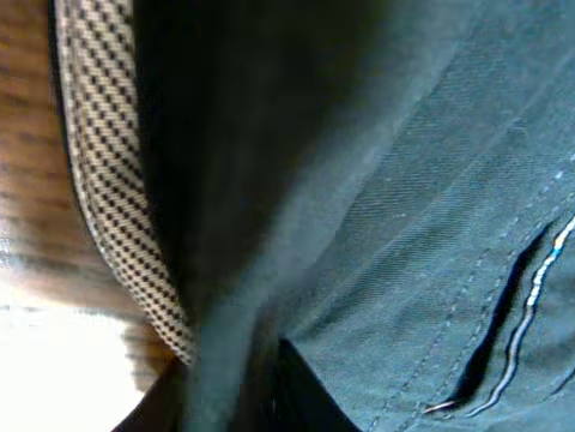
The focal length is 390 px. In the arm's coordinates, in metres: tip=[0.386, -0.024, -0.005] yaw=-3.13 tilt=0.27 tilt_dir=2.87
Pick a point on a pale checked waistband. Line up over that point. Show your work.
Pale checked waistband: at (115, 205)
Where the gripper would land: (229, 328)
Offset right in the image ≈ -0.023 m
Offset up in the image ≈ 0.041 m
Image right, in the arm's axes = (cos(yaw), sin(yaw)) = (cos(-3.13), sin(-3.13)) = (-1.000, -0.012)
Image up, in the arm's axes = (-sin(yaw), cos(yaw)) = (0.012, -1.000)
Move = offset right · image right + offset up · image up = -0.023 · (-1.000, -0.012) + 0.041 · (0.012, -1.000) = (0.023, -0.041) m
New position = tip + move = (0.386, -0.024) + (0.023, -0.041) = (0.409, -0.065) m
Length of the move = √(0.023² + (-0.041)²) = 0.047 m
Lined up before moving (within 0.02 m)? 0.047 ≥ 0.02, so no
